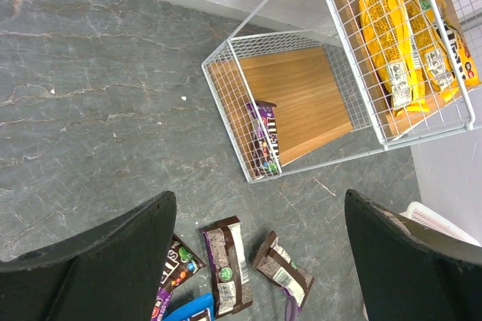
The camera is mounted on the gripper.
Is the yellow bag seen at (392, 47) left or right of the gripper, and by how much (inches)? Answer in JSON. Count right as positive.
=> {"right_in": 5}
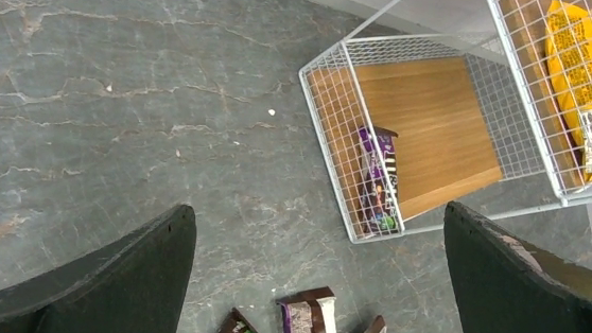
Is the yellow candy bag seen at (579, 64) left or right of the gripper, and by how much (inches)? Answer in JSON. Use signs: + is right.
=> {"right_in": 7}
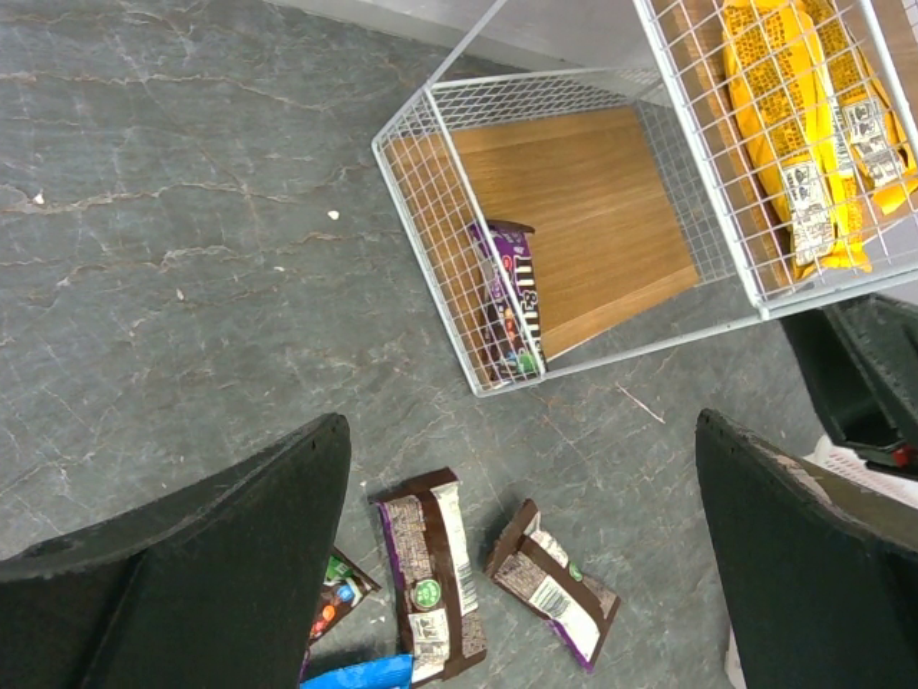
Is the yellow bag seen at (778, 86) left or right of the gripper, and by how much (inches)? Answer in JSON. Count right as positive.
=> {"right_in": 4}
